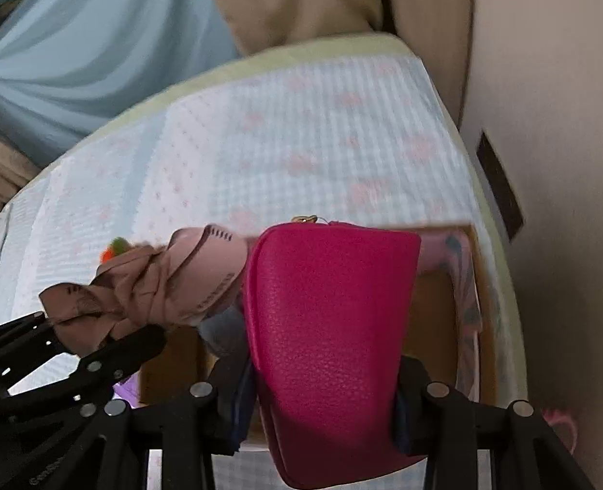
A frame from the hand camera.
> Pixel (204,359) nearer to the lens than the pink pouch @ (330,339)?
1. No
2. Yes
1
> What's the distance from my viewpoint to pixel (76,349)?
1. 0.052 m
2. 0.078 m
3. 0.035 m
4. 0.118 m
4
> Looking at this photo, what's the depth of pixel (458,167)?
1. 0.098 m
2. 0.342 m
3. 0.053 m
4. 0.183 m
2
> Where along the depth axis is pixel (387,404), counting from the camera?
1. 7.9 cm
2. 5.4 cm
1
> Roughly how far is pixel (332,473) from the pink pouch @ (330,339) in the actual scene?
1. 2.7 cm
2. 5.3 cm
2
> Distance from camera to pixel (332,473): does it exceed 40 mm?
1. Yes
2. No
1
